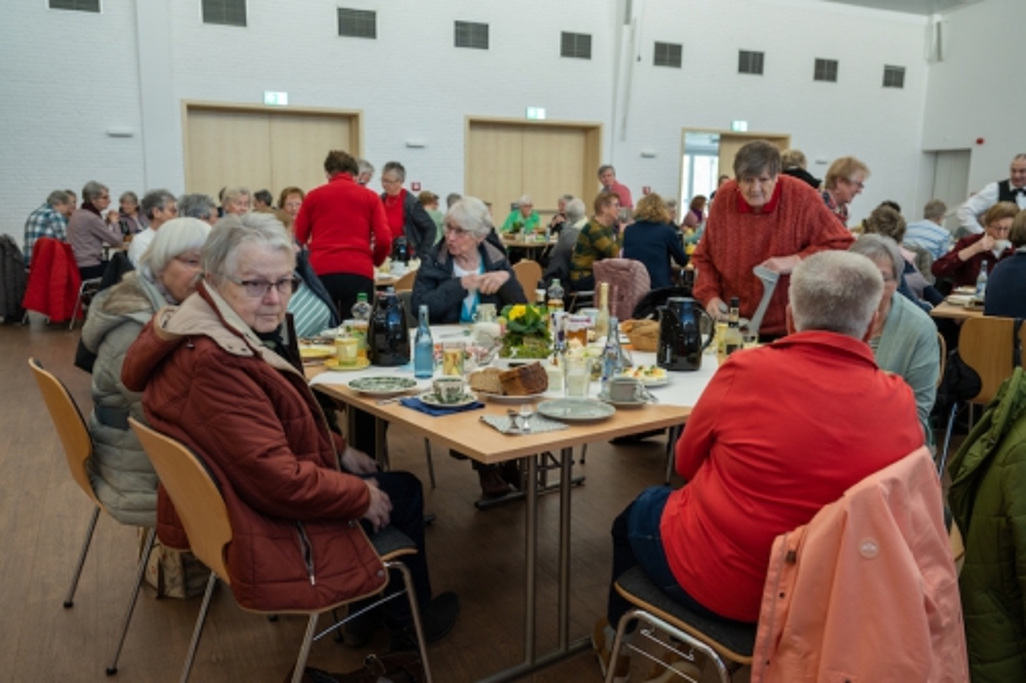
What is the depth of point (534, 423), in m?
2.166
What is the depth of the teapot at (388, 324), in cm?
282.6
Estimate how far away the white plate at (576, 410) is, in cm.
227.0
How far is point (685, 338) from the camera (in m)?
2.777
